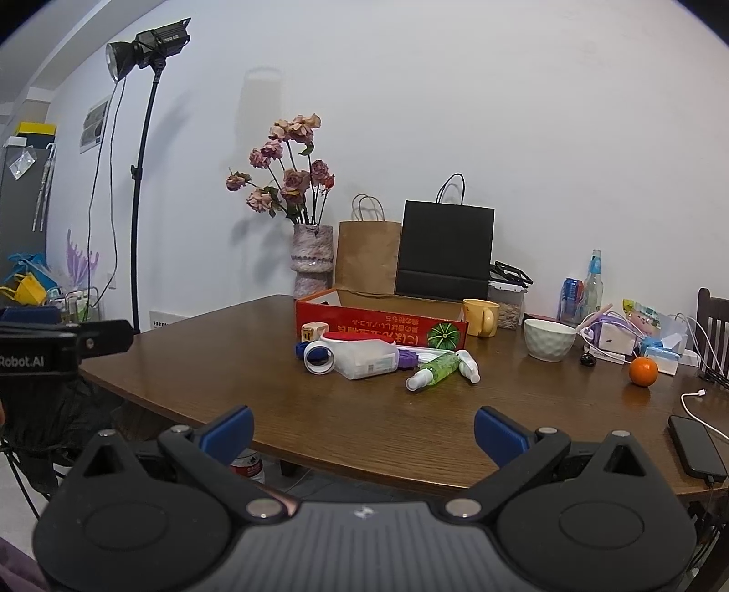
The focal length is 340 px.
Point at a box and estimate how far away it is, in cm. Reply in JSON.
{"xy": [411, 321], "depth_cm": 62.0}
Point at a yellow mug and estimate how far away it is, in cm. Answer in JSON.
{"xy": [482, 313], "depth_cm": 77.3}
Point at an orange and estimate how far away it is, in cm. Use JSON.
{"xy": [644, 370], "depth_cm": 48.8}
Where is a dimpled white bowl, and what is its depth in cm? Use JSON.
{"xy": [550, 340], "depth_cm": 60.8}
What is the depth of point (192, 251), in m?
1.297
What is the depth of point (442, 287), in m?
0.924
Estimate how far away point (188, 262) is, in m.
1.315
